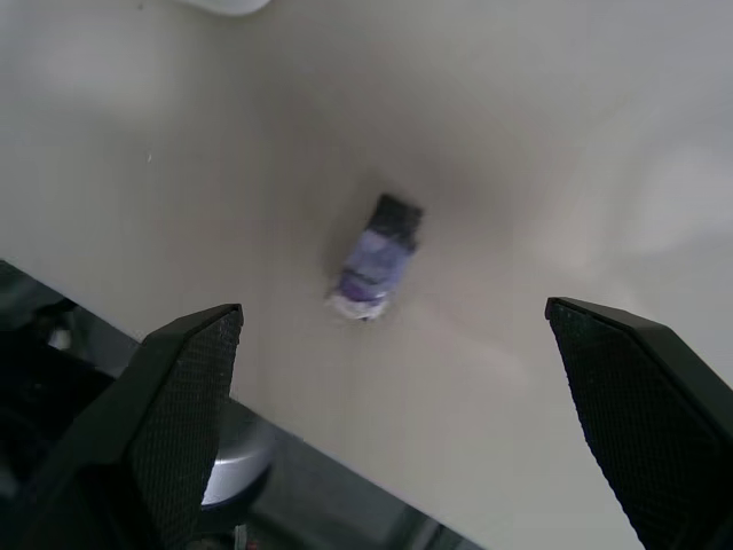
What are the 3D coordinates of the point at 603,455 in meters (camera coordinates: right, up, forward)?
(0.043, -0.032, 0.080)

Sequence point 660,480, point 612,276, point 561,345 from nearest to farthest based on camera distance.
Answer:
point 660,480 < point 561,345 < point 612,276

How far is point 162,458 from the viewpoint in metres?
0.064

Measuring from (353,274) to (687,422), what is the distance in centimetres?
9.2

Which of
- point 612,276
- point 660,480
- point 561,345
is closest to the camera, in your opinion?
point 660,480

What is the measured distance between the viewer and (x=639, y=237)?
13.9 centimetres

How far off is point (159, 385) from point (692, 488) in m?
0.075

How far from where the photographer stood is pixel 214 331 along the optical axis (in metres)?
0.087

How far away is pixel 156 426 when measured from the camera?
0.062 metres

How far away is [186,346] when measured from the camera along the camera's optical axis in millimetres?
73

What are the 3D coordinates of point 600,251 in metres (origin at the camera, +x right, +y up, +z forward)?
(0.075, 0.007, 0.141)

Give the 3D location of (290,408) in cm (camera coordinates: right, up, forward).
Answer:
(-2.5, -4.8, 16.1)

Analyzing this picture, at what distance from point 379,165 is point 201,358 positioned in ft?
0.315

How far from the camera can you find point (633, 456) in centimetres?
7.2

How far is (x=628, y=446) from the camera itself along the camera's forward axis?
73 mm

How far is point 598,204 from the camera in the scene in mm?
140

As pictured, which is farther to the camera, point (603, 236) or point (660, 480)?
point (603, 236)

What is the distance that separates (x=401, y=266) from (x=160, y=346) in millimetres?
81

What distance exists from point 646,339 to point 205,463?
7.8 centimetres

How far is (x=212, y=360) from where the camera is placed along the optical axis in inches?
3.36

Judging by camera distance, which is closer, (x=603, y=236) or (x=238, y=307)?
(x=238, y=307)
